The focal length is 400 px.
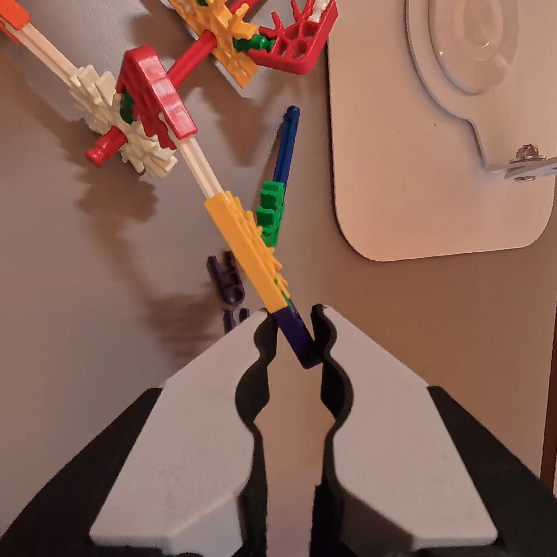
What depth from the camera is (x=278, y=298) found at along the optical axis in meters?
0.124

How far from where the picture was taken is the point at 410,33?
0.213m

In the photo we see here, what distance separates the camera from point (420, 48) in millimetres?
216

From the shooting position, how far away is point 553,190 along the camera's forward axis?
27.0 cm

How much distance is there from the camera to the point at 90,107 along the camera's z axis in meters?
0.148

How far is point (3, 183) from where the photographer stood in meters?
0.153

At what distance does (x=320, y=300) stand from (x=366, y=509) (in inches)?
5.76

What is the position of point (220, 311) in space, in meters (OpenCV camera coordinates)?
(-0.026, 0.018, 0.184)

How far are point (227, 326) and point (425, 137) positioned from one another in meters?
0.145

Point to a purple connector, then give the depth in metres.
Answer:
(230, 279), 0.184 metres

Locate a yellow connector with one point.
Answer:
(248, 253)

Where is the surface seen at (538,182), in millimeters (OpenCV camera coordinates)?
(167, -57, 263)

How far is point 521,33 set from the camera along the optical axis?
0.811 feet

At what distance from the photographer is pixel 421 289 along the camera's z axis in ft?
0.762

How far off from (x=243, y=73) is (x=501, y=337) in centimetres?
22.3

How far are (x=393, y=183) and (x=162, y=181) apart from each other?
0.380 feet
